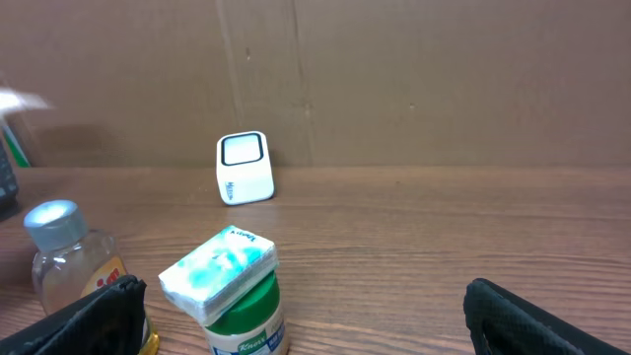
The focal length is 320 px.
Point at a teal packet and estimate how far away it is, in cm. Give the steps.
Location: (207, 281)
Endpoints: (178, 306), (257, 235)
Size in the image = √((257 − 178)² + (306 − 235)²) = 106 px
Physical size ≈ 7.4 cm
Depth = focal length × physical size / size in the image = 320 × 7.4 / 106 = 22.3 cm
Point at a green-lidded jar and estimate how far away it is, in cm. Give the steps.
Location: (246, 333)
Endpoints: (211, 325), (282, 312)
Size in the image = √((282 − 211)² + (325 − 312)²) = 72 px
Physical size ≈ 5.7 cm
Depth = focal length × physical size / size in the image = 320 × 5.7 / 72 = 25.3 cm
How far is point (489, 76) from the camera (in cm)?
51.3
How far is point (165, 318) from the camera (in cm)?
33.2
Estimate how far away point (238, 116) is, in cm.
65.6
